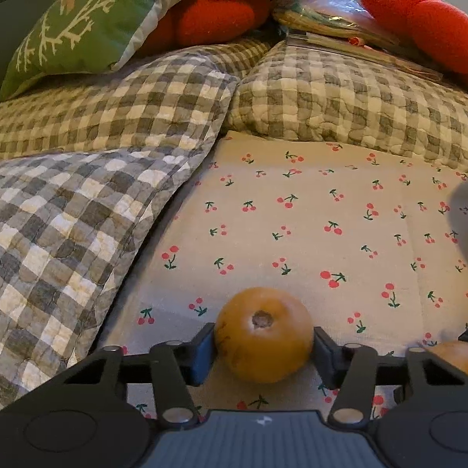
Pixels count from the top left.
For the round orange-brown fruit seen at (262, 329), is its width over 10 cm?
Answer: No.
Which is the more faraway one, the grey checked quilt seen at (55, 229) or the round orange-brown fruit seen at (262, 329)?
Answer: The grey checked quilt.
